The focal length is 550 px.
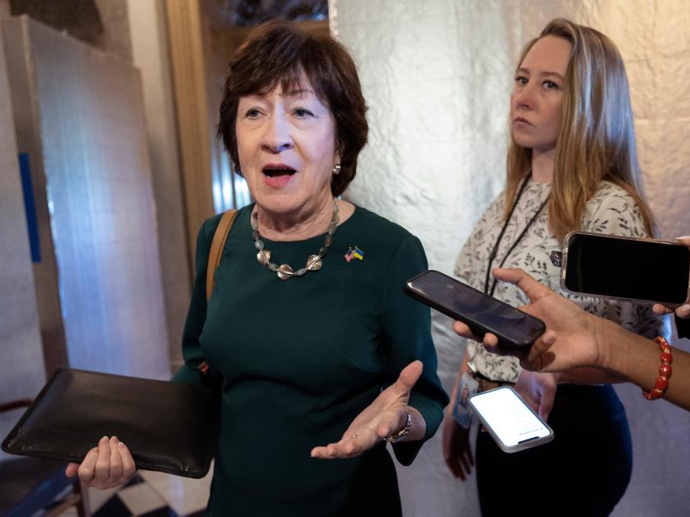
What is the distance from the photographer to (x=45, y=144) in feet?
9.26

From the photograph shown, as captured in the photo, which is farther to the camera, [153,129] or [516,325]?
[153,129]

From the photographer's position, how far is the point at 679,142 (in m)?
1.62

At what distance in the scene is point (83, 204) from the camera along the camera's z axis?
10.2 ft

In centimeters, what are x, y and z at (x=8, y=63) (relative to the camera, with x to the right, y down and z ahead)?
(-165, -96, 275)

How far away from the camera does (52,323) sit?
2.94m

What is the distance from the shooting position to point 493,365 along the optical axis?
1.33m

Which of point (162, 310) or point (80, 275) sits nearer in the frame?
point (80, 275)

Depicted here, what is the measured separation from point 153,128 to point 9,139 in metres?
1.64

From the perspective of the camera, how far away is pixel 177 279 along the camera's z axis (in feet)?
13.8

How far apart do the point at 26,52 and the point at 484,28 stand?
7.39ft

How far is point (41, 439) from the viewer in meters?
0.94

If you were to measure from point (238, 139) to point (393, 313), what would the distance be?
0.45 m

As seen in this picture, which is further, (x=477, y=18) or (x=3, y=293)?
(x=3, y=293)

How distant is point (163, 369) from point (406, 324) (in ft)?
10.8

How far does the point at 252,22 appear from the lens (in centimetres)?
463

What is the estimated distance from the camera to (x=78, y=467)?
0.93 metres

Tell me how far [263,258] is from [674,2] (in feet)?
4.54

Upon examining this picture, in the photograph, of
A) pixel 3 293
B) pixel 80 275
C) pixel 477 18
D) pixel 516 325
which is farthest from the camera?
pixel 80 275

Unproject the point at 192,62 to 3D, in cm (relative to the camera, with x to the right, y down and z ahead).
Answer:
(-107, -138, 391)

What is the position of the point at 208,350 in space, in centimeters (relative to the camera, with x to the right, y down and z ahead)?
(-26, 18, 106)

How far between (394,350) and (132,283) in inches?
115

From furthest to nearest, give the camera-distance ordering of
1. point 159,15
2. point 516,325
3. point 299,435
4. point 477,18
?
1. point 159,15
2. point 477,18
3. point 299,435
4. point 516,325
